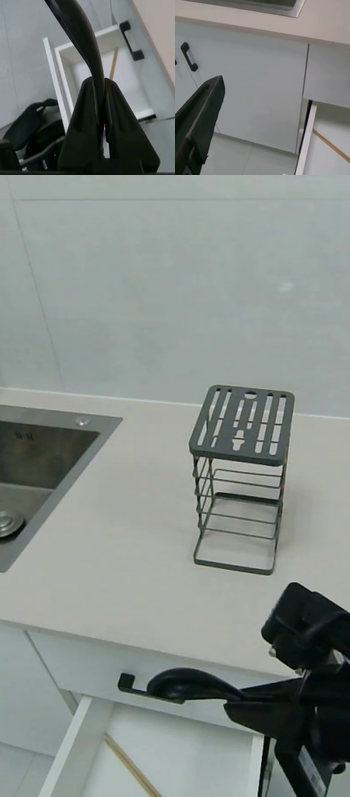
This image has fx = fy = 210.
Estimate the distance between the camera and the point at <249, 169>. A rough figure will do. 96 cm.
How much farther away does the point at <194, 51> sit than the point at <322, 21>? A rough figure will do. 14 cm.
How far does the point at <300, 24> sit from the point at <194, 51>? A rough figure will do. 30 cm.
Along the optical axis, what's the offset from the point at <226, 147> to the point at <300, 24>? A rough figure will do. -60 cm.
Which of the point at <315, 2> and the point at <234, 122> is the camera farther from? The point at <234, 122>.
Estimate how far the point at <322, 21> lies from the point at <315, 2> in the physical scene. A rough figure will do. 8 cm.
